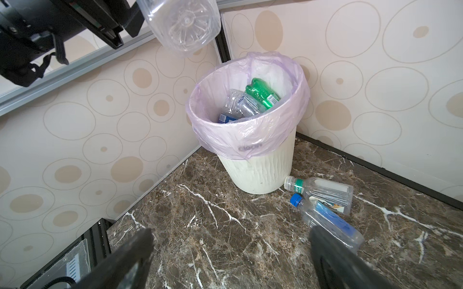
The gap from the gripper tips to the blue-capped bottle located at (317, 215) is around 14.8 inches.
To point right at the green bottle located at (258, 89), I need to shift 3.2 inches right and 0.2 inches up.
The fingertips would draw even with the green bottle located at (258, 89) after a forward move of 16.2 inches.
